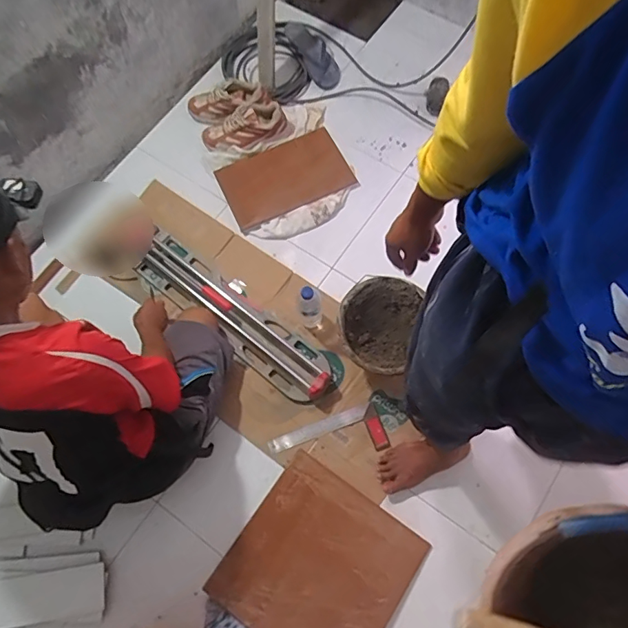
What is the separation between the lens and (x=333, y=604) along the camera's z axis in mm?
1103

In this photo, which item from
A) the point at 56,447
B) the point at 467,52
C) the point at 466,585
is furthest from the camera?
the point at 467,52

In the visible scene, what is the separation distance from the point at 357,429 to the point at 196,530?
0.481 metres

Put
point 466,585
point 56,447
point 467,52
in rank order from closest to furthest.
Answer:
point 56,447, point 466,585, point 467,52

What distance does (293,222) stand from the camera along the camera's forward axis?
1448 millimetres

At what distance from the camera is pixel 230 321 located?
133.4 cm

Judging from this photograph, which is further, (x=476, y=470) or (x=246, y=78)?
(x=246, y=78)

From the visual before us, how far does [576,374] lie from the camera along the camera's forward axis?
1.358 feet

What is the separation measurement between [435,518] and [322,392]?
16.58 inches

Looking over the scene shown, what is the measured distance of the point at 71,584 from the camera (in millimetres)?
1146

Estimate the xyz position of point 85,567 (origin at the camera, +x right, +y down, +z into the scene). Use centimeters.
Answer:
(-56.0, 62.2, 116.1)

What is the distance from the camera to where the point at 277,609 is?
3.646 feet

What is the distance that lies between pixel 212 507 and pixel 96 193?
3.279 feet

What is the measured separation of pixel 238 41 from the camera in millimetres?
1647

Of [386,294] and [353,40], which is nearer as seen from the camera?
[386,294]

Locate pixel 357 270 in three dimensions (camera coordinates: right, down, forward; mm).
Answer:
(131, -134, 1446)

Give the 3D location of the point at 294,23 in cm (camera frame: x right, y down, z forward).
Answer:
(-6.9, -102.2, 166.8)

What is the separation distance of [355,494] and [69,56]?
1373 mm

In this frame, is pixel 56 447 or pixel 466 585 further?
pixel 466 585

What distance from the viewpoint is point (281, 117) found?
150.9 cm

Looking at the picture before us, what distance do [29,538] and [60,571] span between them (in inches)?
4.74

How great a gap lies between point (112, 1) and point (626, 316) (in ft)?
4.770

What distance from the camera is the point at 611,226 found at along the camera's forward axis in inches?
9.58
